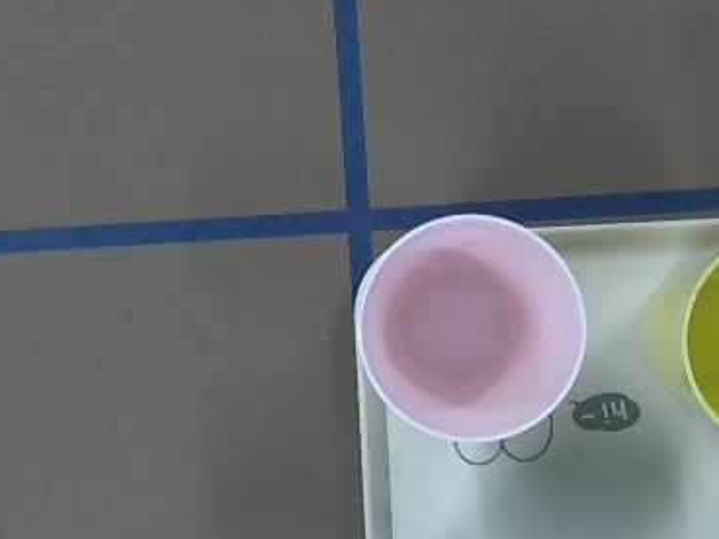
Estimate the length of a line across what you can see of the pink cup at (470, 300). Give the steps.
True size ≈ 7.7 cm
Endpoints: (470, 215), (470, 440)
Size in the image = 440 - 215 = 225 px
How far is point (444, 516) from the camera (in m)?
0.381
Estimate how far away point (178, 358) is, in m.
0.387
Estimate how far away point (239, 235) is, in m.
0.390
